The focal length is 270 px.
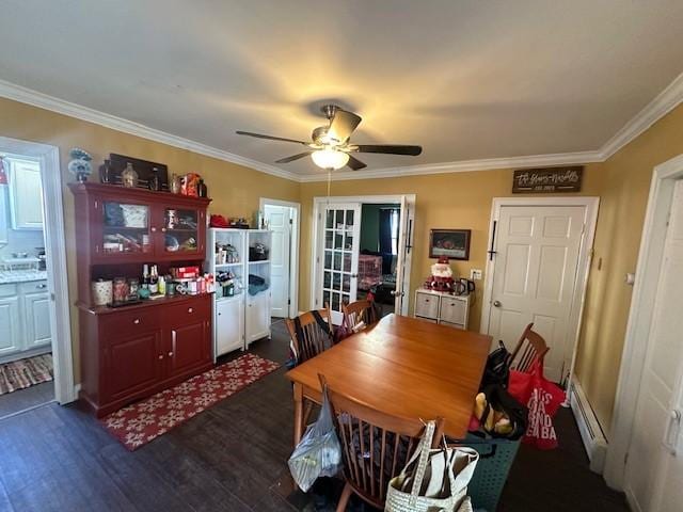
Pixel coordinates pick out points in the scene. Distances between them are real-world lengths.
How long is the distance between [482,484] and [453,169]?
3076mm

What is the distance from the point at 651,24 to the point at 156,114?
303cm

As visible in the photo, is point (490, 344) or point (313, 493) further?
point (490, 344)

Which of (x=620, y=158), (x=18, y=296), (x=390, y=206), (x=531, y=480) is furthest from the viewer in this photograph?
(x=390, y=206)

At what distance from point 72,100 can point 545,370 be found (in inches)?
200

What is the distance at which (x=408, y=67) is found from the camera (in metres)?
1.48

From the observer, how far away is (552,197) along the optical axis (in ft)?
9.53

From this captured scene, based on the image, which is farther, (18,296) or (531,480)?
(18,296)

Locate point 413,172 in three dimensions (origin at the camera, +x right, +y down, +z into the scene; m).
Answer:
(0.95, -1.11, 3.63)

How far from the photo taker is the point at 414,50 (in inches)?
52.8

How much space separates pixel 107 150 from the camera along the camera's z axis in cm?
243

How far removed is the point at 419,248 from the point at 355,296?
1.23 meters

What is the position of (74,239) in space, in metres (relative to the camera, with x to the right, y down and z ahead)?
(-2.22, -0.14, 2.28)

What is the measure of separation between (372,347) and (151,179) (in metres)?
2.57

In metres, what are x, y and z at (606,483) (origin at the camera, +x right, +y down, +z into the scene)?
(1.76, 1.51, 1.82)

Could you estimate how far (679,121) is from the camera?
5.01ft

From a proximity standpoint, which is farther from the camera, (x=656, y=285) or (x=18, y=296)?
(x=18, y=296)

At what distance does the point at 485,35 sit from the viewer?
121cm

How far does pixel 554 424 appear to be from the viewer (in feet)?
7.91

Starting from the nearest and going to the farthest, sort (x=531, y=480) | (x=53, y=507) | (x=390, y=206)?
(x=53, y=507) → (x=531, y=480) → (x=390, y=206)

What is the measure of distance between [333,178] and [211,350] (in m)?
2.89

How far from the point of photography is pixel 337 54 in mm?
1398

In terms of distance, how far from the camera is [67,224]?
2238mm
